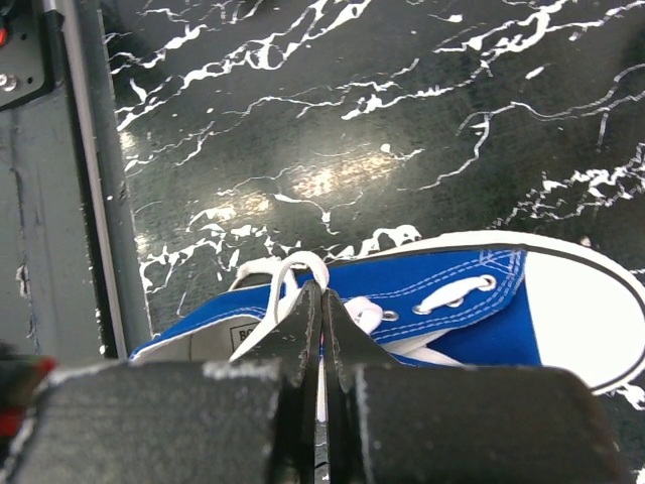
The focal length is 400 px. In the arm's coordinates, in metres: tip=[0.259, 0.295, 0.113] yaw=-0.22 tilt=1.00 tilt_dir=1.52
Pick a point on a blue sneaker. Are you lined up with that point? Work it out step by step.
Blue sneaker: at (487, 297)
Spot straight below the gripper: (321, 297)
Offset right in the picture ≈ 0.066 m
Offset up in the picture ≈ -0.002 m
Picture right, in the arm's axes = (cos(yaw), sin(yaw)) = (cos(-0.22), sin(-0.22)) = (0.976, -0.218)
Picture up, in the arm's axes = (-sin(yaw), cos(yaw)) = (0.218, 0.976)
Move = offset right × picture right + offset up × picture up = 0.066 × (0.976, -0.218) + (-0.002) × (0.218, 0.976) = (0.064, -0.016) m
New position = tip + move = (0.259, 0.295) + (0.064, -0.016) = (0.323, 0.279) m
Length of the move = √(0.064² + (-0.016)²) = 0.066 m
Lined up (within 0.02 m)? 0.066 ≥ 0.02, so no
